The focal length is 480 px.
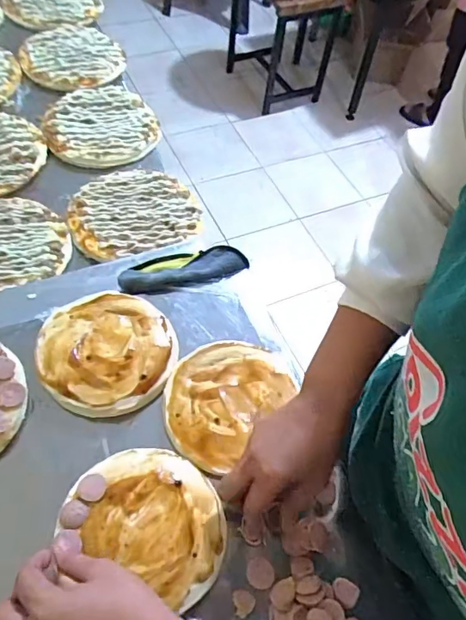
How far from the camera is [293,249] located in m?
1.851

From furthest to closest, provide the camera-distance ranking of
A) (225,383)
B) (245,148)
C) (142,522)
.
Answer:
(245,148), (225,383), (142,522)

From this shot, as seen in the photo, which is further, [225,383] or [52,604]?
[225,383]

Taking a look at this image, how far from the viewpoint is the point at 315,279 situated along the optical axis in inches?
72.32

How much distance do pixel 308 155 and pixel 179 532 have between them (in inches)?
76.31

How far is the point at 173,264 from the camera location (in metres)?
0.660

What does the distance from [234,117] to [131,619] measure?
2262 mm

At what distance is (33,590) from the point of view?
1.120ft

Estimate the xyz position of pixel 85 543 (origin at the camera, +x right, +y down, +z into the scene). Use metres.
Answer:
(-0.133, 0.211, 0.433)

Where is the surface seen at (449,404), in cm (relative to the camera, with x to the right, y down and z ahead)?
(9.4, 4.1, 20.9)

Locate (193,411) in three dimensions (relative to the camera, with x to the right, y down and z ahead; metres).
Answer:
(-0.042, 0.108, 0.506)

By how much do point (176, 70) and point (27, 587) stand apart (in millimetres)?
2452

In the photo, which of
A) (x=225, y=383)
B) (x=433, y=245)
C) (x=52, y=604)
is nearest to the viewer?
(x=52, y=604)

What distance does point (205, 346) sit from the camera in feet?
1.808

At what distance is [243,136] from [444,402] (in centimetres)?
209.3

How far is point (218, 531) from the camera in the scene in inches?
17.56

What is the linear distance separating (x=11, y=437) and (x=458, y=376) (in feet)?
1.420

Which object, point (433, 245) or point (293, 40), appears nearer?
point (433, 245)

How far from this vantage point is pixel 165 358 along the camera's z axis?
53.6 centimetres

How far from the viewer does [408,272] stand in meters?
0.383

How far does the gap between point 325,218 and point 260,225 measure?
0.880 feet

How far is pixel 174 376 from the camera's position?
52.9 cm

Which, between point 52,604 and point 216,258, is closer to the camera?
point 52,604
